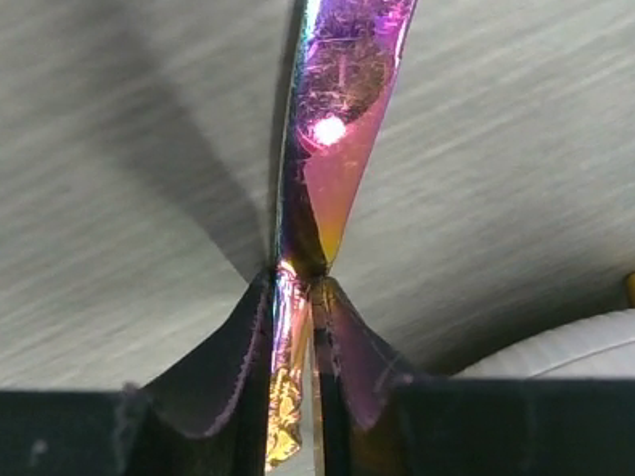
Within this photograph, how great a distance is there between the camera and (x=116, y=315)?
0.14m

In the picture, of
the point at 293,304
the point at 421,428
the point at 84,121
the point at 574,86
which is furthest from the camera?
the point at 293,304

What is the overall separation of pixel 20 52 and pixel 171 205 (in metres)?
0.04

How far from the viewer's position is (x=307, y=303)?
15.0cm

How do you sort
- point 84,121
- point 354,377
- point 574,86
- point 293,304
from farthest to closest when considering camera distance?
point 293,304 → point 574,86 → point 84,121 → point 354,377

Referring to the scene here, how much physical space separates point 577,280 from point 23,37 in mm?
162

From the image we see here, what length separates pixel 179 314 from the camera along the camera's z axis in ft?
0.49

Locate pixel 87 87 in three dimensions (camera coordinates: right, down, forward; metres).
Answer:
(-0.037, -0.024, 0.099)

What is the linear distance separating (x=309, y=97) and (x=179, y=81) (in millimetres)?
22

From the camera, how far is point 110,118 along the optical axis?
0.10 metres

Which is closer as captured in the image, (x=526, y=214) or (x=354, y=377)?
(x=354, y=377)

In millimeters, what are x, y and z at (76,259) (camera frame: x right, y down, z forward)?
(-49, 4, 128)

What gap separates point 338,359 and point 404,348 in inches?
4.12

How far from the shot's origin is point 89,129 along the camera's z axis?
106 mm

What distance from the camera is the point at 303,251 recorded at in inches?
5.50

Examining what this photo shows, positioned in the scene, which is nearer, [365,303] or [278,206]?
[278,206]

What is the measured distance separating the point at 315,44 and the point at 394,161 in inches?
1.46

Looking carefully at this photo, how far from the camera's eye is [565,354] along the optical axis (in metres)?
0.16

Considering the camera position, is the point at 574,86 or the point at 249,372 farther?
the point at 574,86

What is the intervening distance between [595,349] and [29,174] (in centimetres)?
13.4

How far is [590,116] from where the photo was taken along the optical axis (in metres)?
0.14

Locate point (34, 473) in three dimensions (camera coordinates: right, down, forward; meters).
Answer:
(-0.014, 0.011, 0.031)

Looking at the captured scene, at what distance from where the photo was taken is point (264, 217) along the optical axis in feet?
0.44
